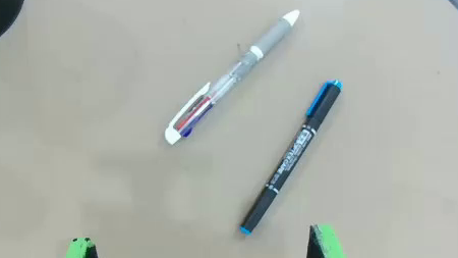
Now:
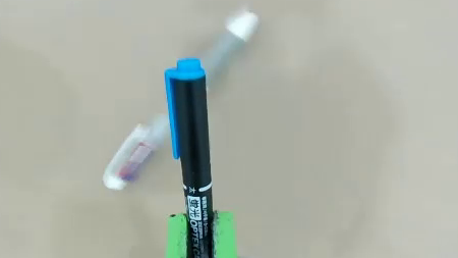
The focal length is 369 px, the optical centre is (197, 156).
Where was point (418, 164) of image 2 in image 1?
[417, 139]
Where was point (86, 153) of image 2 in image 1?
[147, 106]
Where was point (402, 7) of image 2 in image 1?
[392, 23]
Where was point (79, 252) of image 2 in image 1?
[117, 220]
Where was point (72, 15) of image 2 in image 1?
out of view
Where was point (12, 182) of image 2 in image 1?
[52, 134]
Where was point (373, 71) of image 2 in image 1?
[378, 64]
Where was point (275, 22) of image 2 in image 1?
[312, 20]
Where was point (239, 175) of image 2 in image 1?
[289, 137]
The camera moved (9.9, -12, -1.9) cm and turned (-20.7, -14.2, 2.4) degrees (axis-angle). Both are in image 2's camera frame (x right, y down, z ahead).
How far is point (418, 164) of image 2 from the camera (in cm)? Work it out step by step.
Same point in image 1: (417, 139)
Lens distortion: too large to triangulate
Estimated depth ≈ 22.4 cm
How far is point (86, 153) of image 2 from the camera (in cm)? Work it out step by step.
Same point in image 1: (147, 106)
Lens distortion: small
With the camera's turn undone = (147, 106) rotated by (20.7, 14.2, -2.4) degrees = (234, -43)
Disparity in y = -43 − 153 = -196 px
Pixels from centre = -43 − 156 = -199 px
Depth = (focal length × move down − pixels from centre × move ahead) ÷ disparity = (369 × (-12) − (-199) × (-1.9)) ÷ (-196) = (-4428 − 378.1) ÷ (-196) = -4806.1 ÷ (-196) = 24.5 cm
